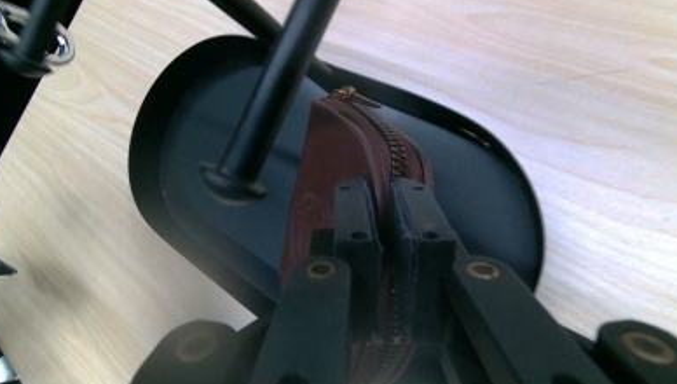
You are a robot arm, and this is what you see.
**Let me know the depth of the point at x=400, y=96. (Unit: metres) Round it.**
The point at x=400, y=96 sits 0.22 m from the camera.

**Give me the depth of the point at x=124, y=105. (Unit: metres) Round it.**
The point at x=124, y=105 lies at roughly 0.35 m from the camera.

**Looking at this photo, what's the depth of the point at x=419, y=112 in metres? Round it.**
From the lens, the point at x=419, y=112 is about 0.22 m away.

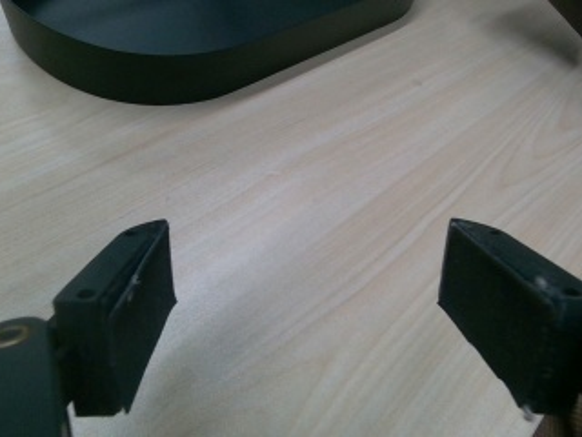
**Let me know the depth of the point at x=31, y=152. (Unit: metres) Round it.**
The point at x=31, y=152 sits 0.16 m from the camera.

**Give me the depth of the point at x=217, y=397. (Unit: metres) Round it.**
The point at x=217, y=397 lies at roughly 0.13 m from the camera.

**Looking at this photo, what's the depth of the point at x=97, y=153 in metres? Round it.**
From the lens, the point at x=97, y=153 is about 0.17 m away.

